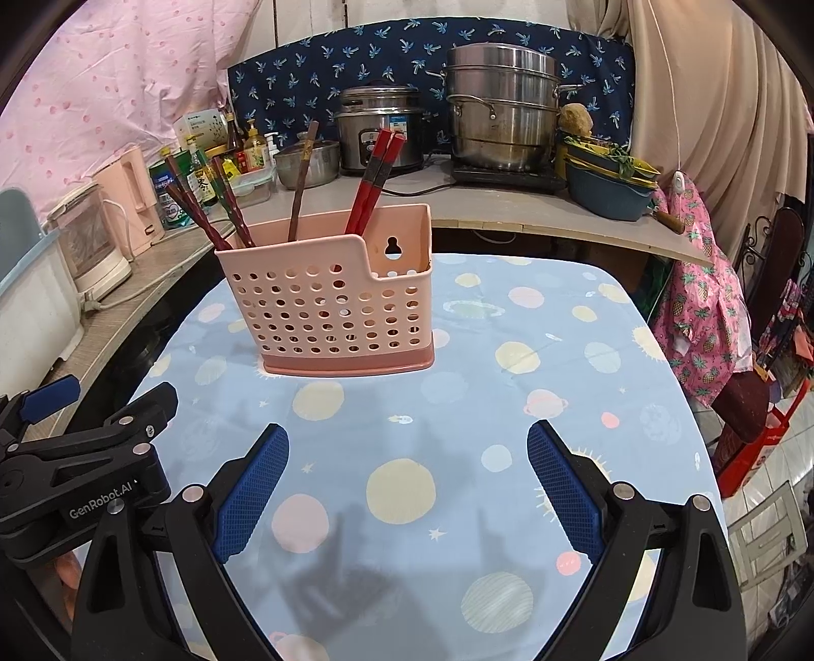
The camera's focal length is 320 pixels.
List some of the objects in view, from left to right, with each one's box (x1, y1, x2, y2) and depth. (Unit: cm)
red chopstick: [164, 182, 231, 251], 18.0 cm
sauce bottle: [187, 136, 218, 207], 74.5 cm
red chopstick: [212, 156, 256, 248], 24.6 cm
pink plastic utensil holder: [215, 204, 434, 377], 25.5 cm
sauce bottle: [226, 112, 247, 173], 78.6 cm
sauce bottle: [244, 120, 270, 172], 79.1 cm
stainless steel bowl: [273, 132, 340, 190], 72.3 cm
silver rice cooker: [334, 85, 424, 174], 63.6 cm
red chopstick: [345, 129, 393, 234], 18.1 cm
red chopstick: [354, 133, 406, 236], 17.1 cm
stainless steel steamer pot: [431, 43, 582, 171], 49.9 cm
blue plastic basin: [566, 159, 654, 222], 52.4 cm

